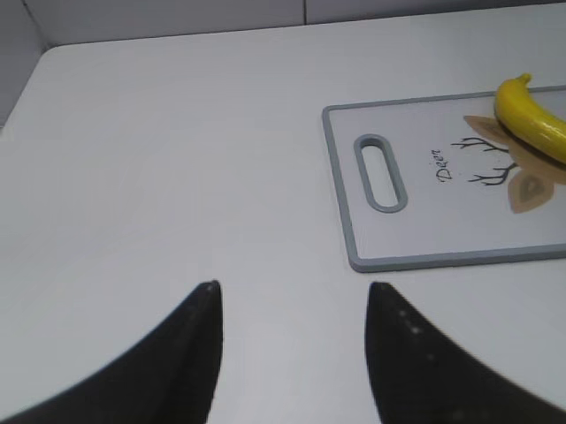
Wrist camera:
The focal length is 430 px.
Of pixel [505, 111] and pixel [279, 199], pixel [279, 199] is lower.
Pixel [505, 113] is 27 millimetres above the table.
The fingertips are 225 millimetres off the table.
